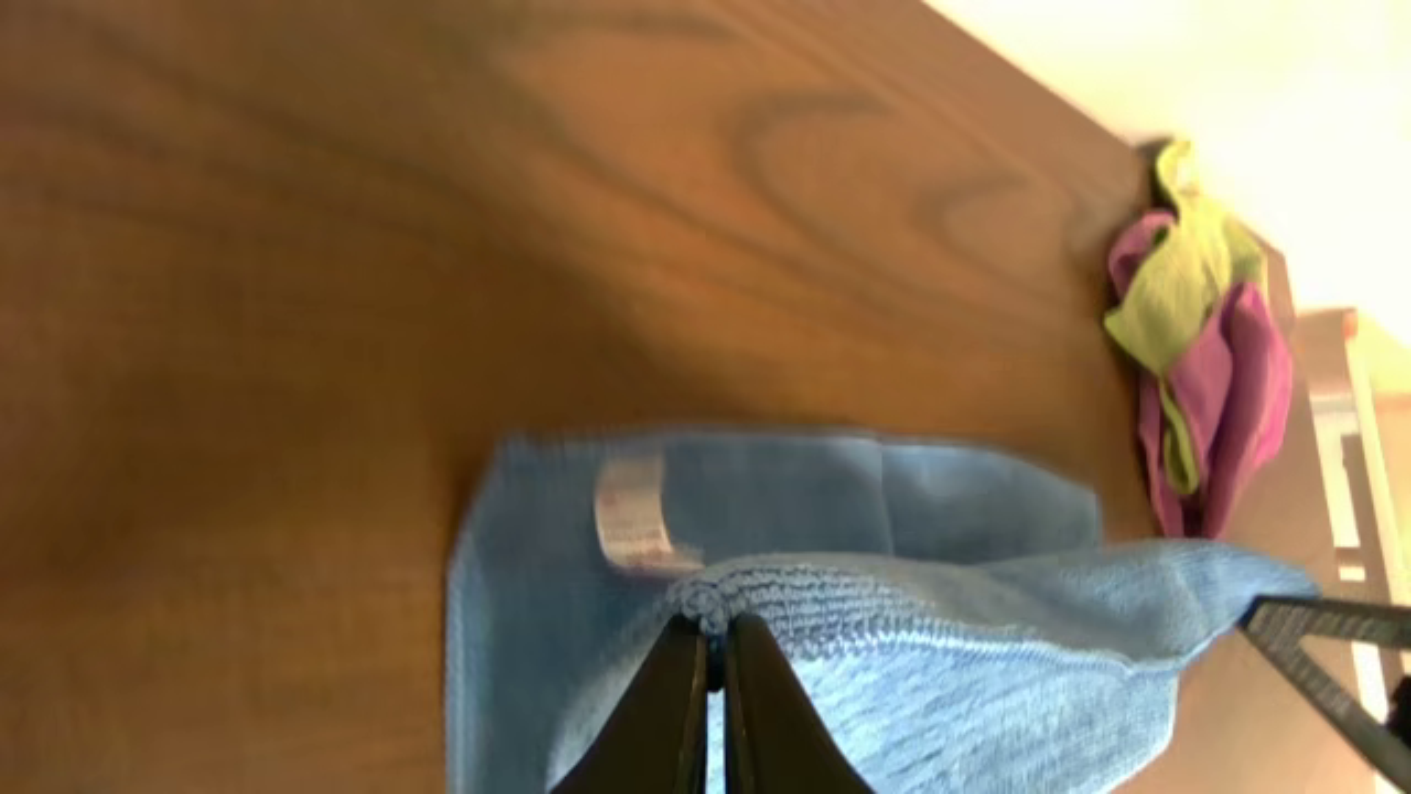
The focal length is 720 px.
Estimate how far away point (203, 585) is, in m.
0.127
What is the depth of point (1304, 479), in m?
0.672
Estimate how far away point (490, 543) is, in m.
0.160
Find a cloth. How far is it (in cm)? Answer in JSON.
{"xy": [929, 541], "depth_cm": 26.3}
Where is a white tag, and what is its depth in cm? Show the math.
Pixel: (633, 539)
Opposite edges: (615, 460), (659, 575)
Apparent size = √((659 − 615)² + (575 − 460)²) = 123 px
Actual size ≈ 3.2 cm
Distance from the camera = focal length × actual size ÷ apparent size = 720 × 3.2 ÷ 123 = 18.7 cm
